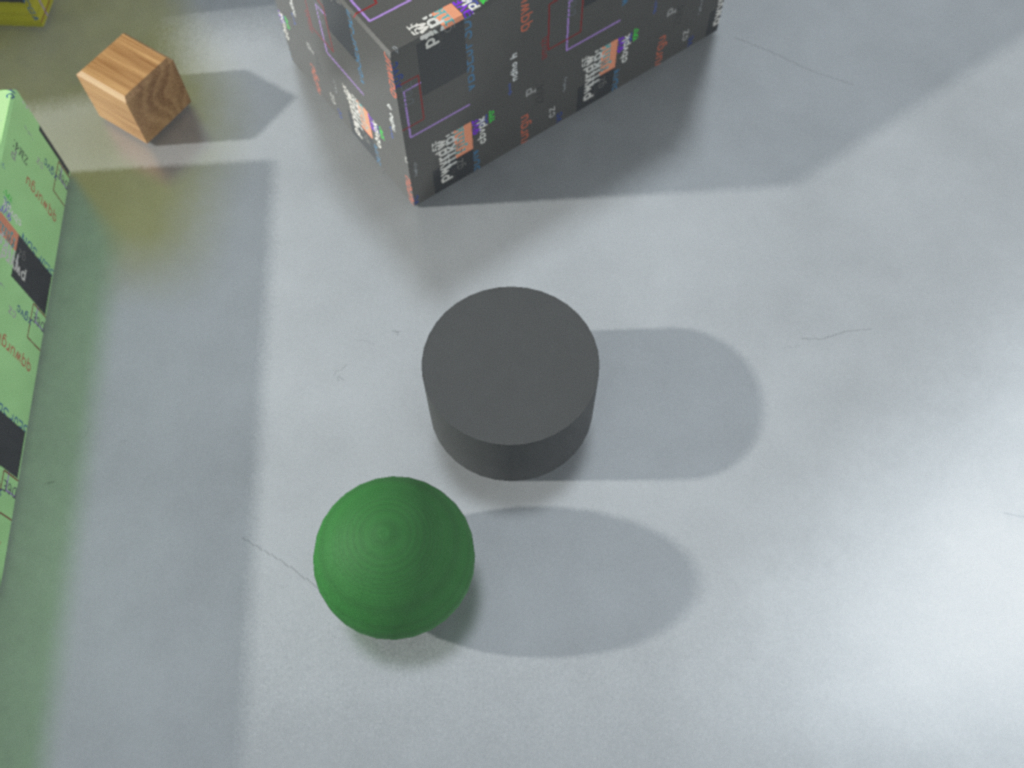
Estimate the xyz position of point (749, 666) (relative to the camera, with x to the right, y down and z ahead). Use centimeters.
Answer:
(6.1, 7.2, 24.8)

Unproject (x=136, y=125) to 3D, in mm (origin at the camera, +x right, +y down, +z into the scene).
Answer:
(-122, -84, 315)

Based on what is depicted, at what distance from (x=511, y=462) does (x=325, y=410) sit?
0.060 m

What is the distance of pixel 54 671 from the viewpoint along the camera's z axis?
0.816ft

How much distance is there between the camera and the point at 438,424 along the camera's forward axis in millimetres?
261

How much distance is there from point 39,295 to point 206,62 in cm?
10.5

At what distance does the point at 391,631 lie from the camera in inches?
8.98

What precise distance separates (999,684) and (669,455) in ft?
0.330

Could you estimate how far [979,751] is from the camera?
23.8cm

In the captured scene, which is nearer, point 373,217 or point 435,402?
point 435,402

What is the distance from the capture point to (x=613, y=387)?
0.283 meters

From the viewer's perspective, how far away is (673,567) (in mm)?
259

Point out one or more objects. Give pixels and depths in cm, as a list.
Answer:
- cube [135,87]: 30.7 cm
- cylinder [510,382]: 25.5 cm

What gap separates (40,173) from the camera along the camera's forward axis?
297 mm

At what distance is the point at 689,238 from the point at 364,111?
109 mm

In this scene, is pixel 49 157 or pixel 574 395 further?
pixel 49 157

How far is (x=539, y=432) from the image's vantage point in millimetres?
248

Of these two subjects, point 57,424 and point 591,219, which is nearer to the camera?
point 57,424
